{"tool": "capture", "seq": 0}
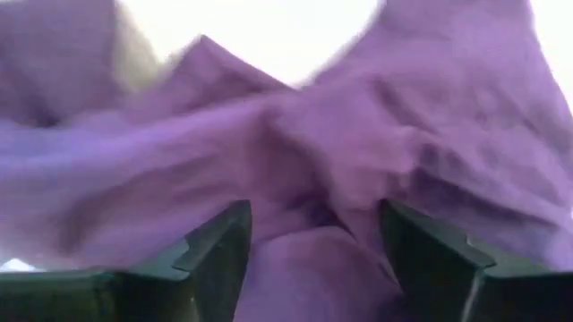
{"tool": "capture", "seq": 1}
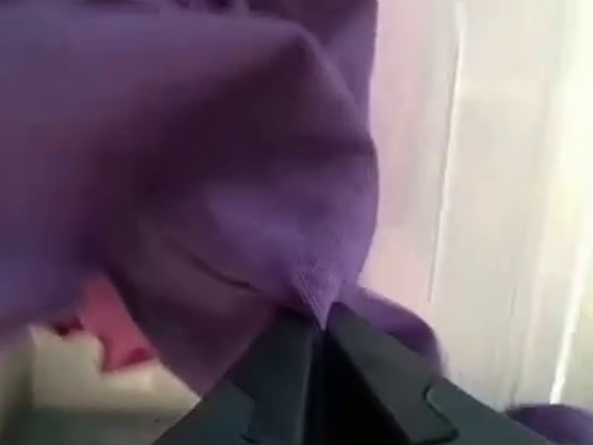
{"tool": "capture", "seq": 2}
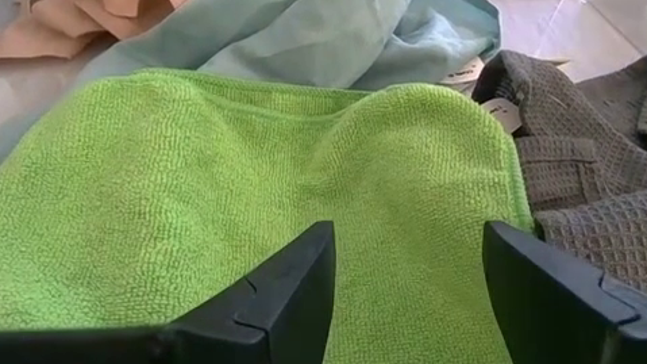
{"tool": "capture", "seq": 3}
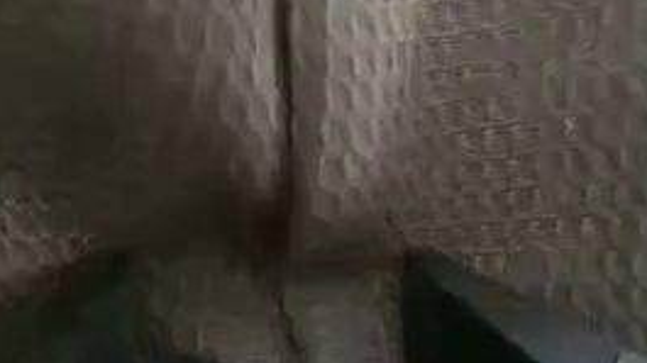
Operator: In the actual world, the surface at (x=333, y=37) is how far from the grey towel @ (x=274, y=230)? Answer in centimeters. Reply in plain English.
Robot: The distance of the surface at (x=333, y=37) from the grey towel @ (x=274, y=230) is about 2.6 cm.
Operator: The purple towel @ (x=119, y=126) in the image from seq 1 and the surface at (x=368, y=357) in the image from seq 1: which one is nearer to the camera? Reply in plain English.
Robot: In the depth comparison of the purple towel @ (x=119, y=126) in the image from seq 1 and the surface at (x=368, y=357) in the image from seq 1, the closer one is the surface at (x=368, y=357) in the image from seq 1.
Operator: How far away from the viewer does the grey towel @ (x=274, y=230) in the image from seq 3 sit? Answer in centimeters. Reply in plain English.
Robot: The estimated depth of the grey towel @ (x=274, y=230) in the image from seq 3 from the camera is 10.3 cm.
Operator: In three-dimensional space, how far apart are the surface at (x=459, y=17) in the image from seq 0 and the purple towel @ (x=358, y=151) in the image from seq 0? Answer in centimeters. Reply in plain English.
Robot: Taking depth into account, the surface at (x=459, y=17) in the image from seq 0 and the purple towel @ (x=358, y=151) in the image from seq 0 are 6.8 cm apart.
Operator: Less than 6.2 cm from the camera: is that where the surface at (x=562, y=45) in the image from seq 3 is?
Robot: No
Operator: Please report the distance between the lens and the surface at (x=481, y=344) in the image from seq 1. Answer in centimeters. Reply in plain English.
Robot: The picture puts the surface at (x=481, y=344) in the image from seq 1 at a depth of 31.4 cm.
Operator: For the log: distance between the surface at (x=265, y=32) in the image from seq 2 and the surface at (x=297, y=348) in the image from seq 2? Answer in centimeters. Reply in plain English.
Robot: The real-world distance between the surface at (x=265, y=32) in the image from seq 2 and the surface at (x=297, y=348) in the image from seq 2 is approximately 22.8 cm.
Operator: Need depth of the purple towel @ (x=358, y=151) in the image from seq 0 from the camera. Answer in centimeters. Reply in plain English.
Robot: In camera coordinates, the purple towel @ (x=358, y=151) in the image from seq 0 has a depth of 11.2 cm.
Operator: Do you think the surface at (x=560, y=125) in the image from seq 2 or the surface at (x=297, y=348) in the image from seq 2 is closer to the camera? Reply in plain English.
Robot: Comparing how far the surface at (x=560, y=125) in the image from seq 2 and the surface at (x=297, y=348) in the image from seq 2 are from the camera, the nearer is the surface at (x=297, y=348) in the image from seq 2.
